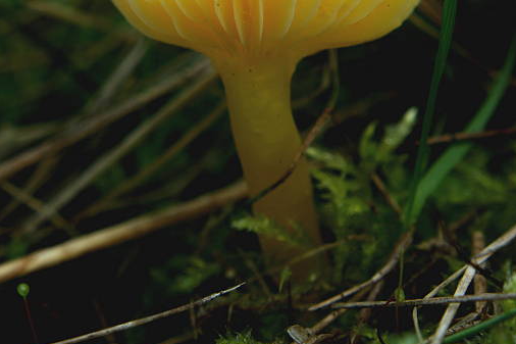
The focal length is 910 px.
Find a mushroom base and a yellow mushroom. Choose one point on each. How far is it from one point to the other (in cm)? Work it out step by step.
Mushroom base: at (271, 151), depth ≈ 11.4 cm
Yellow mushroom: at (269, 28), depth ≈ 10.5 cm
Gap in the image plane ≈ 1.5 cm
Depth gap = 11.4 − 10.5 = 0.9 cm
Total distance = √(gap in the image plane² + depth gap²) = √(1.5² + 0.9²) = 1.7 cm
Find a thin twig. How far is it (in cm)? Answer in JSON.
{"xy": [117, 151], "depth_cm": 14.4}
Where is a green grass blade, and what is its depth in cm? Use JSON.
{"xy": [436, 76], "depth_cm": 10.3}
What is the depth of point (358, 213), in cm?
12.3
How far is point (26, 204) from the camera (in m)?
0.148
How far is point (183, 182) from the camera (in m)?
0.148
